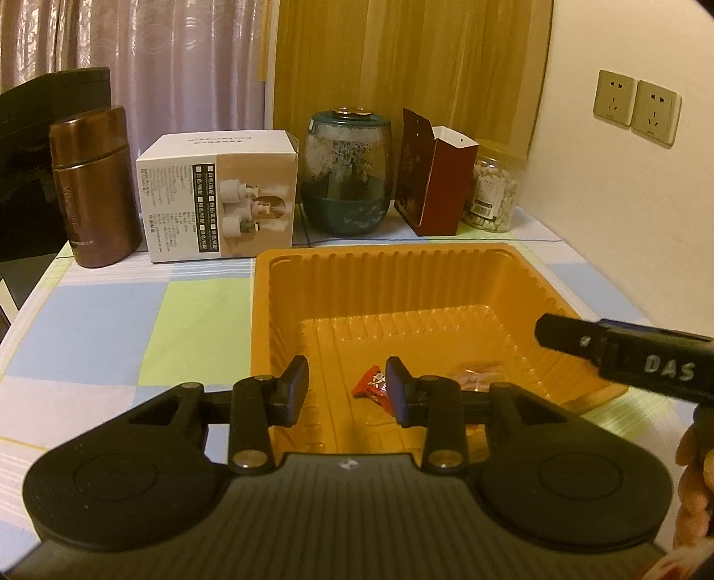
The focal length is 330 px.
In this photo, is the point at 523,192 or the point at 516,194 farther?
the point at 523,192

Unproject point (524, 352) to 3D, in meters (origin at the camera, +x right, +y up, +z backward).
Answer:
(0.176, -0.070, -0.296)

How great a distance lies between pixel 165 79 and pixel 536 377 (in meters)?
1.432

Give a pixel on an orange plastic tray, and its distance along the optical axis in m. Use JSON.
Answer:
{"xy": [446, 277], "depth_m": 0.335}

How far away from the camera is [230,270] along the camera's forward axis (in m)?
0.372

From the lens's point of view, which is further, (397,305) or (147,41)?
(147,41)

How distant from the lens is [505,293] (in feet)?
1.091

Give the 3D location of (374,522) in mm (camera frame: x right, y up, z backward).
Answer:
(4, -39, -44)

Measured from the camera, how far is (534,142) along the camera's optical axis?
571 millimetres

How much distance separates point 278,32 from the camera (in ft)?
1.218

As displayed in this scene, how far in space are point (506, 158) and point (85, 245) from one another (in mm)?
613

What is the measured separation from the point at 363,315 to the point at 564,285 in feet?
1.014

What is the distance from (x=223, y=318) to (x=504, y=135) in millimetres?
588

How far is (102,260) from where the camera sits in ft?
1.125

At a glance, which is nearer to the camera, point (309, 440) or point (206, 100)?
point (309, 440)

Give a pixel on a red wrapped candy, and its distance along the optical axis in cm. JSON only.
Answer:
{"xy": [373, 386], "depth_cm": 24.8}

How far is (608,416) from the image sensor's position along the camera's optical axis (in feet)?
0.754

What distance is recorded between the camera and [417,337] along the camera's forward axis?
1.026 feet

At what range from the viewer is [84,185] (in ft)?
0.948
